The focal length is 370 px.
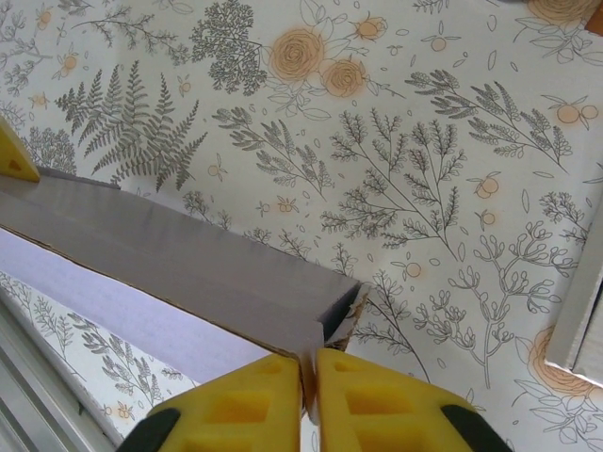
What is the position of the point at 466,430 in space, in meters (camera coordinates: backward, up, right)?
(-0.056, -0.032, 0.025)

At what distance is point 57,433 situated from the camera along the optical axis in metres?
0.296

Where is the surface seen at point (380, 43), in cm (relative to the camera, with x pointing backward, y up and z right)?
(-25.1, 12.5, 5.2)

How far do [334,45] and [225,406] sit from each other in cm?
25.2

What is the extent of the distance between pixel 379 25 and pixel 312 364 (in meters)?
0.242

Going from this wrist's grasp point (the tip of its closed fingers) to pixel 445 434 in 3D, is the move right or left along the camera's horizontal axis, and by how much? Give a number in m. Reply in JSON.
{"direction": "right", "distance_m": 0.020}

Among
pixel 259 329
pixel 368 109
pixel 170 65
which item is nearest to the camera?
pixel 259 329

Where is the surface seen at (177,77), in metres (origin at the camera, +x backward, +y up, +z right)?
(-0.293, 0.119, -0.102)

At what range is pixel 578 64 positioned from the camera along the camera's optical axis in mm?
217

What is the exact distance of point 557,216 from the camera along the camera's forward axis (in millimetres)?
214

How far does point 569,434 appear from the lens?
203 millimetres

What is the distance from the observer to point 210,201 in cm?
27.6

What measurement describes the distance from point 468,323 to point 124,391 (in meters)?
0.256

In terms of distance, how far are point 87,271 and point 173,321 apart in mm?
36

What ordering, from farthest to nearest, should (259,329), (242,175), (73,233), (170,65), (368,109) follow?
(170,65) > (242,175) > (368,109) > (73,233) > (259,329)

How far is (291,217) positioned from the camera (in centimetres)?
25.7

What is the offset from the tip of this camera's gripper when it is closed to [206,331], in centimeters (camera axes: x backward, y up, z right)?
(-0.5, 0.7, -2.7)

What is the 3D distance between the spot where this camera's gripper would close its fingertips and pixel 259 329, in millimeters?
16

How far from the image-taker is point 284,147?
0.263 metres

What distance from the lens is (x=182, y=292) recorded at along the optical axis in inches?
4.29

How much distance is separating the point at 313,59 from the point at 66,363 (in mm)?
311

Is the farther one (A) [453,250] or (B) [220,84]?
(B) [220,84]

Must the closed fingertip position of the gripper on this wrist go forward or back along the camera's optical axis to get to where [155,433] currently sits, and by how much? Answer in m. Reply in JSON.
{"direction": "back", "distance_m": 0.037}

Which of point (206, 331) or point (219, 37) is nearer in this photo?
point (206, 331)

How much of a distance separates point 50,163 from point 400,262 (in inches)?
12.16

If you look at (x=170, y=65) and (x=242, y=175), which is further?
(x=170, y=65)

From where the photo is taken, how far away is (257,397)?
0.235ft
